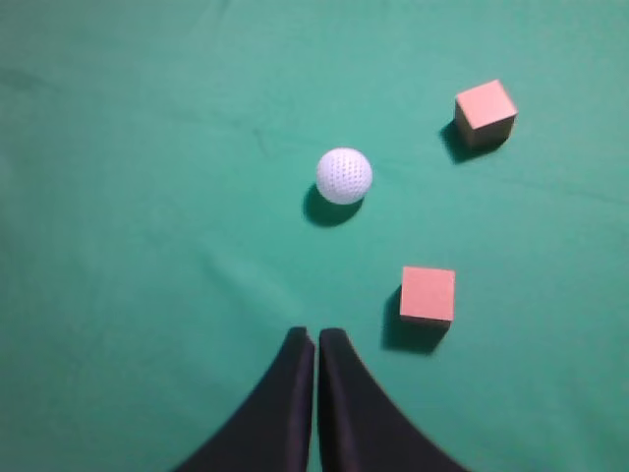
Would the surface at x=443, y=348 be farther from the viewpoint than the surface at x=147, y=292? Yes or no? no
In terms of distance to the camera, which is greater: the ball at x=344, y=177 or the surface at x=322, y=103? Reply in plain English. I think the surface at x=322, y=103.
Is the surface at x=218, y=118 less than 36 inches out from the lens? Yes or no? yes
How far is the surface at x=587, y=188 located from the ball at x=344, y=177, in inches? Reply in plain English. The distance is about 6.5 inches.
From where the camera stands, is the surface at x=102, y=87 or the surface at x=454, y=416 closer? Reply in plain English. That's the surface at x=454, y=416.
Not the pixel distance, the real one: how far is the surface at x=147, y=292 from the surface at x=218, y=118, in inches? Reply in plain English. That's roughly 6.2 inches.
